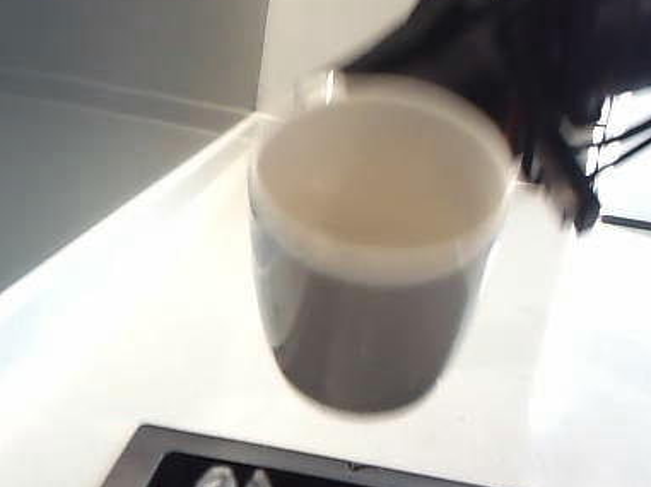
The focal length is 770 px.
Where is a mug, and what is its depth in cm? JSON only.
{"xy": [380, 185], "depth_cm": 28.3}
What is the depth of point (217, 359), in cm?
61.9
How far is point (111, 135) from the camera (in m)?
0.726
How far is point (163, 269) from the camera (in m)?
0.795
